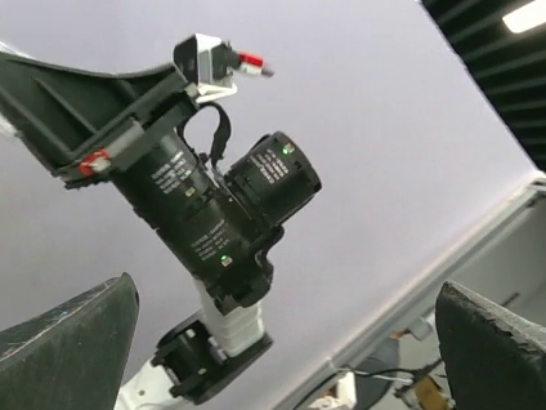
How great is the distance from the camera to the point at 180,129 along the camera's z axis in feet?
1.158

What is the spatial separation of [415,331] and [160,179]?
62.8 cm

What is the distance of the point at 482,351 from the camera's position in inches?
4.33

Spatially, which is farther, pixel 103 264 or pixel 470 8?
pixel 470 8

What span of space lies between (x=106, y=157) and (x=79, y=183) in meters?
0.033

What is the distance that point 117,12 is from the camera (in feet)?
2.542

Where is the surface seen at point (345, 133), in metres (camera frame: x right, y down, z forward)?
(0.117, -0.114, 0.812)

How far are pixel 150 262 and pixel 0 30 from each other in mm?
417

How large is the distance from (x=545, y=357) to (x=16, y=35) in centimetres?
86.7

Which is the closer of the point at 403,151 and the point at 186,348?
the point at 186,348

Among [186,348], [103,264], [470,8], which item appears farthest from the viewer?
[470,8]

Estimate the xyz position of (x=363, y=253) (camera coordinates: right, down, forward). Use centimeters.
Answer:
(15.4, 8.2, 85.0)

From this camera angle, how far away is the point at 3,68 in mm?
297

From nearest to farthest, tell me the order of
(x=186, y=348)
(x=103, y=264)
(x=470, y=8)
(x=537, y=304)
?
(x=186, y=348), (x=103, y=264), (x=470, y=8), (x=537, y=304)

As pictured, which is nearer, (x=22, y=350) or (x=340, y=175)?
(x=22, y=350)

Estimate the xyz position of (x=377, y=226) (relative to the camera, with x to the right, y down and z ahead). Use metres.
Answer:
(0.177, 0.036, 0.843)

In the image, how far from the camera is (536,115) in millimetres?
3185

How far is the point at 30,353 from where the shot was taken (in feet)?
0.302

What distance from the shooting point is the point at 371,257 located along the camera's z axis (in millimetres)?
851

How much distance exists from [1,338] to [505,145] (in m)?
0.865

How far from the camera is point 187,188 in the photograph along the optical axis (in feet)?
1.146

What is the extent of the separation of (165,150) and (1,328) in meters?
0.676

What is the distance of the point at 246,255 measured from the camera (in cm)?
38.6
